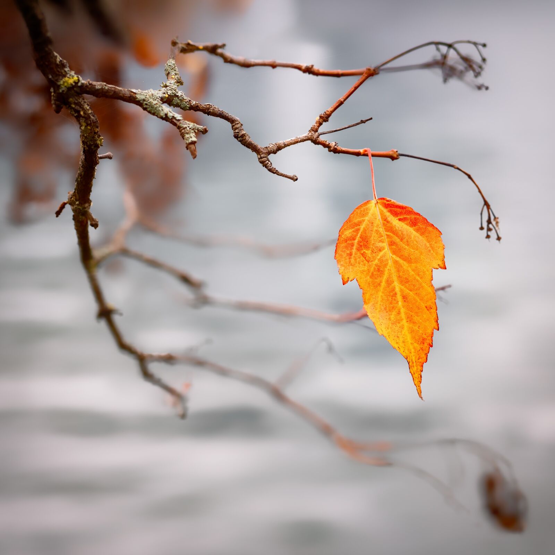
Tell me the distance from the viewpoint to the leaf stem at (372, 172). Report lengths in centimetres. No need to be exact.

18 cm.

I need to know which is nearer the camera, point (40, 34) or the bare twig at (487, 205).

Point (40, 34).

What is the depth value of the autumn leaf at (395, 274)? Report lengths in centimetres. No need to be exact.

16 cm.

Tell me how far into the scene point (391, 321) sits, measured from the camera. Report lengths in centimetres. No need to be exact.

16 cm.

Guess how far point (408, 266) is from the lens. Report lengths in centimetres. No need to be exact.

16 cm.

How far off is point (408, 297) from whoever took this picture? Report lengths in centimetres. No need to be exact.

16 cm.

